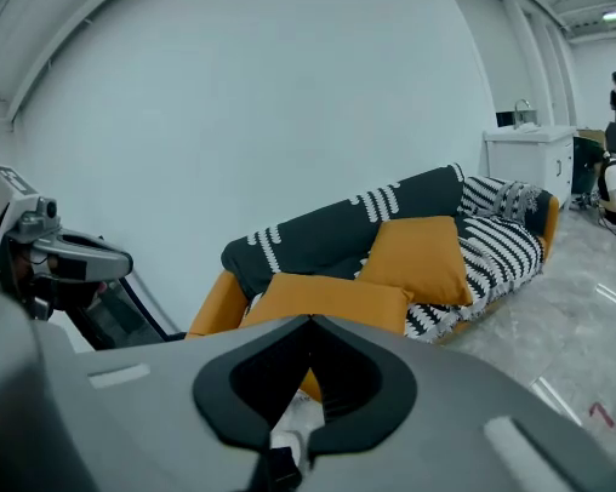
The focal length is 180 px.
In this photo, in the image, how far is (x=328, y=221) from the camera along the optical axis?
931mm

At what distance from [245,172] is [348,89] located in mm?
692

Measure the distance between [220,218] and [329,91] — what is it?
2.893 ft

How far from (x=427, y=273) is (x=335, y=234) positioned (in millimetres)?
512

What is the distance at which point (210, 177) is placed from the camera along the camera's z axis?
0.852m

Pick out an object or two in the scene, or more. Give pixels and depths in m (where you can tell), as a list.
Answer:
- floor [608, 326]
- sofa [317, 234]: 0.935 m

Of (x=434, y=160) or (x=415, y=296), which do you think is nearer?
(x=415, y=296)

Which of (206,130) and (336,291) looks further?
(206,130)

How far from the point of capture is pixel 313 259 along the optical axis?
3.144ft

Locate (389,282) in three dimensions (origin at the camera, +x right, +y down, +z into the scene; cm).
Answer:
(25.6, 11.8, 54.1)

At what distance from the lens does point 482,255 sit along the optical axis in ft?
1.872

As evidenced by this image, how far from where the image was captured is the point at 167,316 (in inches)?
45.76

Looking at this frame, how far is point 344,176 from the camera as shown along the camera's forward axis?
3.004 ft

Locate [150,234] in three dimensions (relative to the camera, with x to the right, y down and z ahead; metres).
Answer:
(-0.964, -0.061, 0.927)

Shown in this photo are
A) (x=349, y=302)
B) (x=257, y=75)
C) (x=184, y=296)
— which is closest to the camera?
(x=349, y=302)

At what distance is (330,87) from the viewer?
73.5 centimetres

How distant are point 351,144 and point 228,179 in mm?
662

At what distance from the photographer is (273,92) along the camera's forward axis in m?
0.723
